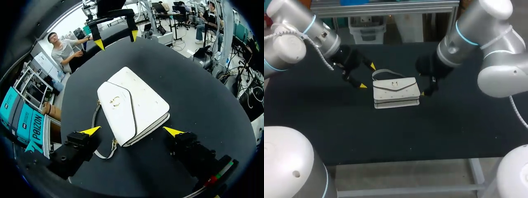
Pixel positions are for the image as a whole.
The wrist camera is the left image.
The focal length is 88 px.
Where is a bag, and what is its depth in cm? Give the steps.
Location: (136, 105)
Opposite edges: (108, 122), (152, 88)
Size in pixels = √((152 − 108)² + (122 − 88)²) = 56 px
True size ≈ 12.9 cm
Distance = focal length × true size / size in pixels = 88 × 12.9 / 56 = 20.3 cm
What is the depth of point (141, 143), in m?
0.19
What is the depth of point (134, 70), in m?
0.33
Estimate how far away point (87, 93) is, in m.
0.37
